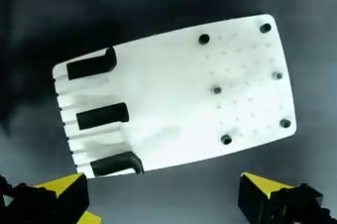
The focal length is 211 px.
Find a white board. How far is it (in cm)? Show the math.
Pixel: (191, 91)
Edges: (160, 33), (190, 163)
Size in the image = sqrt((190 - 160)^2 + (163 - 33)^2) = 133 px
True size ≈ 16.0 cm
Depth = focal length * true size / size in the image = 211 * 16.0 / 133 = 25.4 cm
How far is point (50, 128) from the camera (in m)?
0.26
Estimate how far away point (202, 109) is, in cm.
24.3
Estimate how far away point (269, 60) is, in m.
0.23
